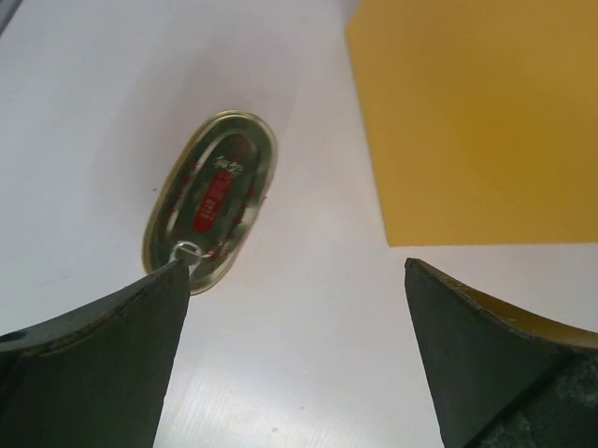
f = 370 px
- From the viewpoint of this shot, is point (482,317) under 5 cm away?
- nope
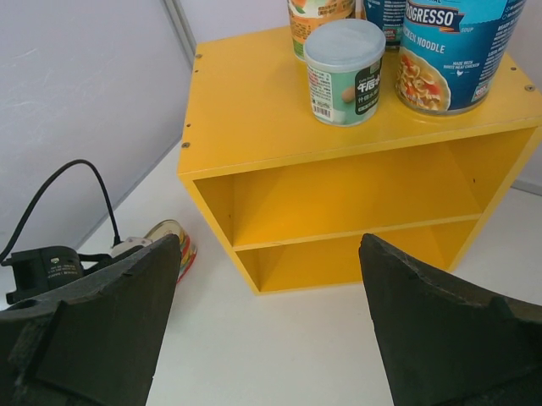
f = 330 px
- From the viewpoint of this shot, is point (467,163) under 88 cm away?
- yep
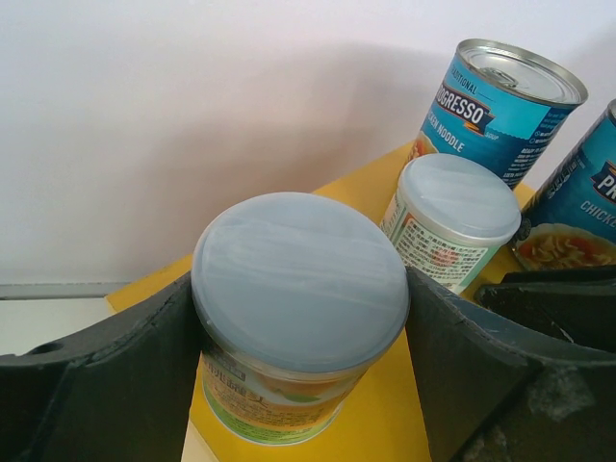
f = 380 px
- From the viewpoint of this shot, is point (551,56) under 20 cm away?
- nope
